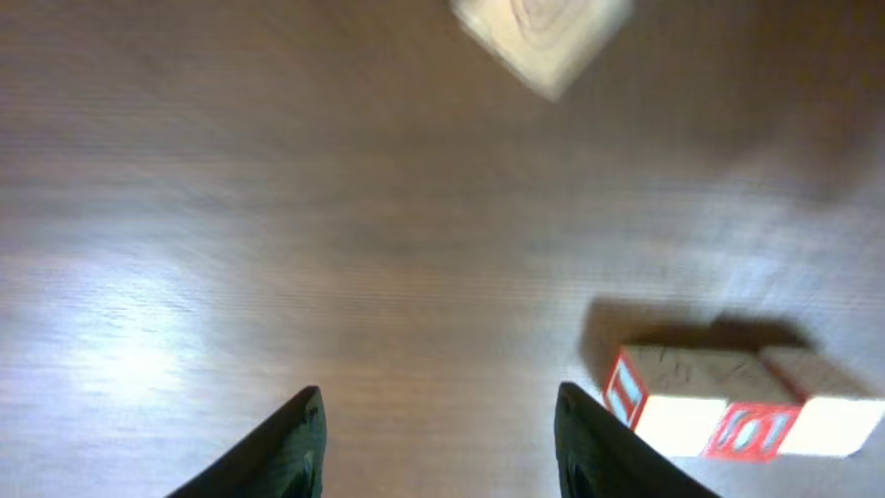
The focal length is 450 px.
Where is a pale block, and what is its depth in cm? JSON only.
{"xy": [844, 410], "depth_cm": 16.9}
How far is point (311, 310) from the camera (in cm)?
18.2
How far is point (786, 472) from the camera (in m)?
0.231
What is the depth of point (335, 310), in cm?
18.2
